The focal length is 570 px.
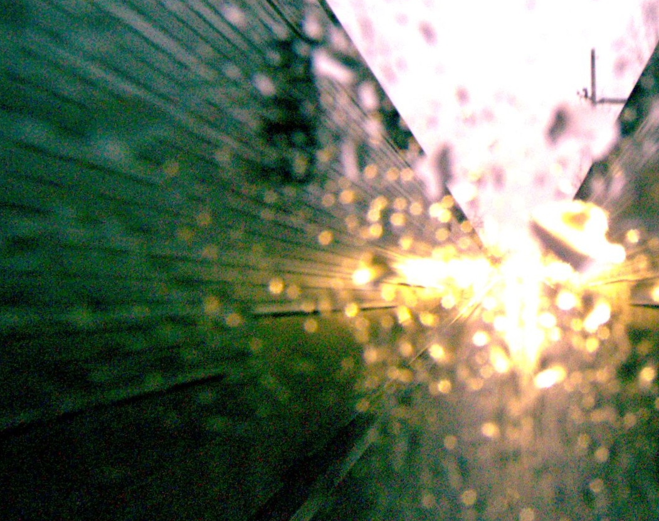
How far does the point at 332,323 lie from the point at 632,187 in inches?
244

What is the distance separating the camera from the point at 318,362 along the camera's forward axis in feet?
26.0

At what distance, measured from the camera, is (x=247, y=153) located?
615cm

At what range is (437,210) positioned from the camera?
18007 millimetres

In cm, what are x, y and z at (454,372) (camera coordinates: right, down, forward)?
(174, 164, 823)

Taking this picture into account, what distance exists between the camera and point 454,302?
19.7 meters

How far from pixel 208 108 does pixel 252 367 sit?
7.94ft

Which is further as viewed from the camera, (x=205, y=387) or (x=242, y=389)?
(x=242, y=389)

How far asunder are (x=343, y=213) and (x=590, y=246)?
422 inches

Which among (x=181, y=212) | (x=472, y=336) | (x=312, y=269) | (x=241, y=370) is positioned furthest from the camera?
(x=472, y=336)

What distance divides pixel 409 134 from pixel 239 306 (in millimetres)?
9898

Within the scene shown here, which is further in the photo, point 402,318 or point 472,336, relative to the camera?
point 402,318

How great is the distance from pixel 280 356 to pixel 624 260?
7.87 meters

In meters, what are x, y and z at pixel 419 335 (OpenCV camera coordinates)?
(1.79, 1.56, 12.06)

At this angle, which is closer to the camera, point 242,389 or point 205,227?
point 205,227

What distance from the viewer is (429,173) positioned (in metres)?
18.0

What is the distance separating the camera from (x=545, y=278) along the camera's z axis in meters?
33.4

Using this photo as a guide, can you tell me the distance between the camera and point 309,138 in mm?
6077

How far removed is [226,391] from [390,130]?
8.63 m

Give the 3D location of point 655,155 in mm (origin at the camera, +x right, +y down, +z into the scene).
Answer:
(4997, -1704, 8057)

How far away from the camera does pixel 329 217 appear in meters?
8.33

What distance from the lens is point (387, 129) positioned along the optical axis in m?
12.6

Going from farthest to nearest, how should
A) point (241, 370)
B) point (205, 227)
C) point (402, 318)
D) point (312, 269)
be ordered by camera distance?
point (402, 318) > point (312, 269) > point (241, 370) > point (205, 227)
